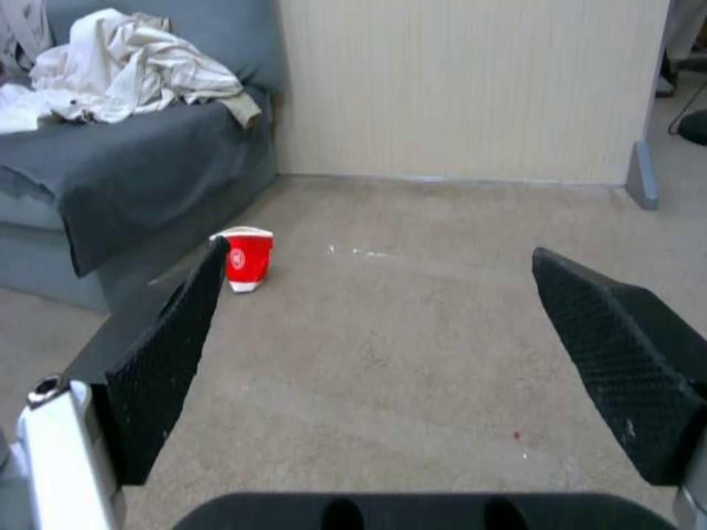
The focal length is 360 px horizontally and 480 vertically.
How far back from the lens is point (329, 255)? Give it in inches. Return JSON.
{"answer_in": 37.2}

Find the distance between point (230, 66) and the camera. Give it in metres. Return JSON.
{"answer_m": 1.151}

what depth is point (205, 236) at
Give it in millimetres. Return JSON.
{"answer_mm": 1088}

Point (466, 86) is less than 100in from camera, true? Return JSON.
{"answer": true}

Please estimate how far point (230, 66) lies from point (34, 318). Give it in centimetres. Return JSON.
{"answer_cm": 74.5}

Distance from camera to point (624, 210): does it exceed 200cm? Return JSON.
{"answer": false}

